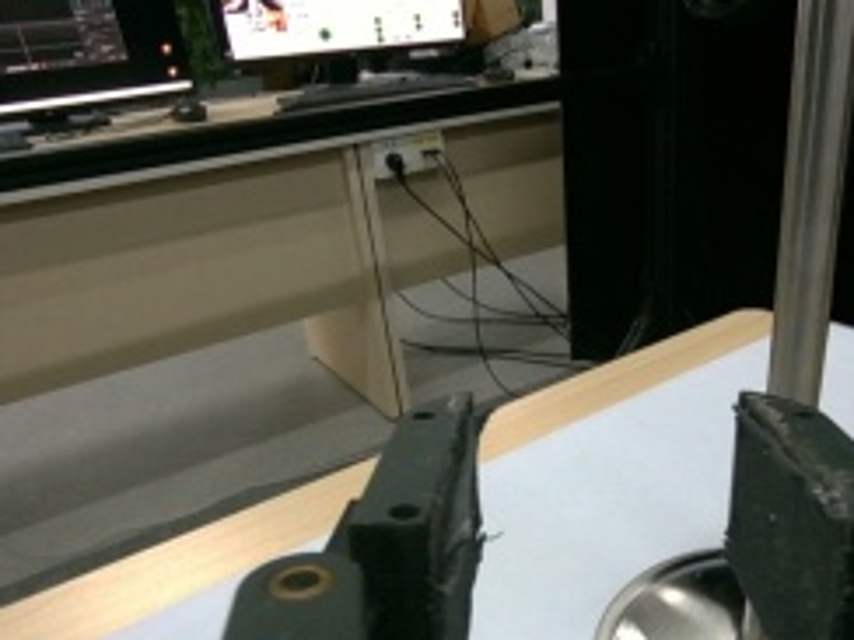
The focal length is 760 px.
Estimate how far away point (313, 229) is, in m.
1.564
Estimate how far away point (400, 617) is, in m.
0.076
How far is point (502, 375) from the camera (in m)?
1.999
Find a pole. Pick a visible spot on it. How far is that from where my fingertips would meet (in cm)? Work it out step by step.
Where the fingertips would meet: at (614, 442), depth: about 11.2 cm
Pole: at (817, 173), depth: about 21.7 cm
Ahead = object depth - fingertip depth = 21.7 - 11.2 = 10.5 cm
Right of the fingertips: about 6.8 cm
Down from the fingertips: about -7.1 cm
Distance = sqrt(ahead^2 + right^2 + down^2) = sqrt(10.5^2 + 6.8^2 + (-7.1)^2) = 14.4 cm
